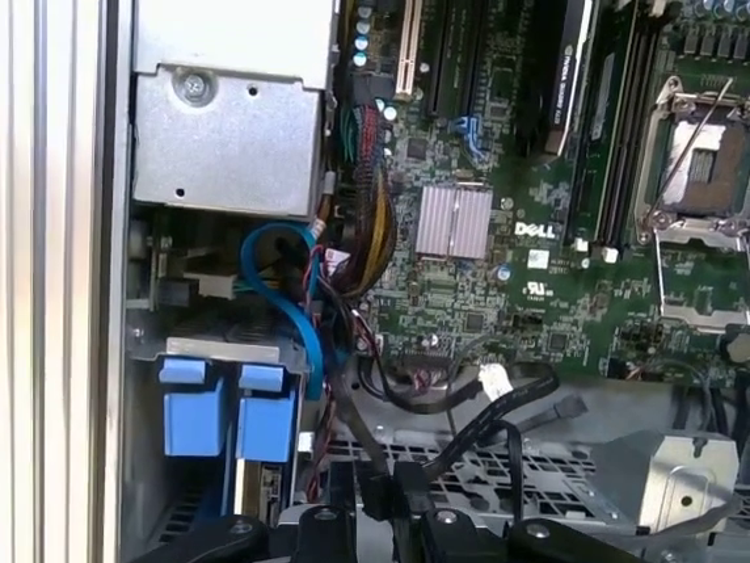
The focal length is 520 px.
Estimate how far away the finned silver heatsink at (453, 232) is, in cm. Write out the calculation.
Actual size ≈ 4.1 cm
Opposite edges: (452, 256), (456, 188)
Size in pixels = √((456 − 452)² + (256 − 188)²) = 68 px
Distance from the camera = focal length × actual size / size in pixels = 520 × 4.1 / 68 = 31.4 cm
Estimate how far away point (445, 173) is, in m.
0.32
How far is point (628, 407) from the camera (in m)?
0.36
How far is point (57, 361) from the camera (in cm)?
36.1
